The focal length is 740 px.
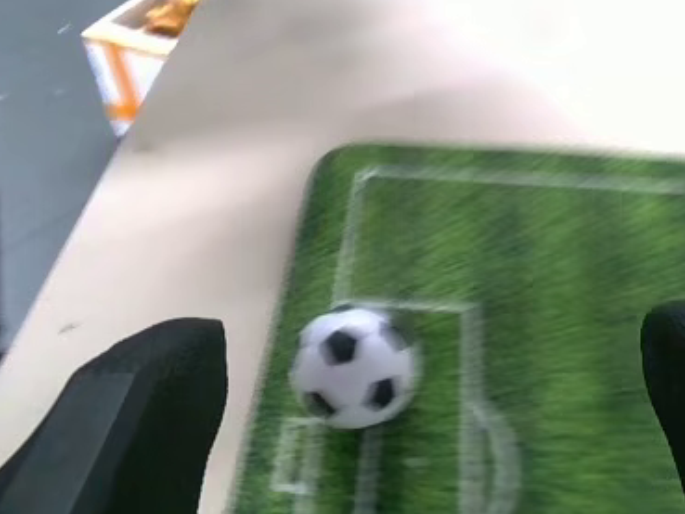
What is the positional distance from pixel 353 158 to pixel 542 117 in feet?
0.200

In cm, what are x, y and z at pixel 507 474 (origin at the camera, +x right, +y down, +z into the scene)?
(3.2, 4.2, 13.7)

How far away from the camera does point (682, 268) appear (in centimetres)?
16.9

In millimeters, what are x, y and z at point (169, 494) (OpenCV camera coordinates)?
(-18, 25, 78)

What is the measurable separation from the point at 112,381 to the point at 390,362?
0.236 ft

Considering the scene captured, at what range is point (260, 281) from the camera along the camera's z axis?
0.181m

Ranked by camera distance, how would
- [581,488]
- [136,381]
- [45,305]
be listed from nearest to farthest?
1. [136,381]
2. [581,488]
3. [45,305]

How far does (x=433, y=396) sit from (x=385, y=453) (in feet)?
0.054

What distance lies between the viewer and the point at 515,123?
8.69 inches

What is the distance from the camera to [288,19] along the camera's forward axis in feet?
0.911

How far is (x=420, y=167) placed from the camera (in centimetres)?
20.4

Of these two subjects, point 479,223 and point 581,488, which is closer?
point 581,488

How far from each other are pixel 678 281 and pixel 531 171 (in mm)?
52

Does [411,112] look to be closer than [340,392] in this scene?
No

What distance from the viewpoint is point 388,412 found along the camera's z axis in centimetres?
14.2

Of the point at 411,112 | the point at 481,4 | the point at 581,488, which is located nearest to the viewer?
the point at 581,488

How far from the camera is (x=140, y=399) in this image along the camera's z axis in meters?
0.074

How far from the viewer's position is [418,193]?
0.196 m

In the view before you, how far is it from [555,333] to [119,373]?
4.24 inches

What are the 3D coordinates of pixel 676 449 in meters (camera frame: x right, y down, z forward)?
(0.042, 0.024, 0.087)

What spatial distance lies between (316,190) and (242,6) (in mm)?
120

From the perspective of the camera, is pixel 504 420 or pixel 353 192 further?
pixel 353 192

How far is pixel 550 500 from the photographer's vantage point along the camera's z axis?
5.20 inches
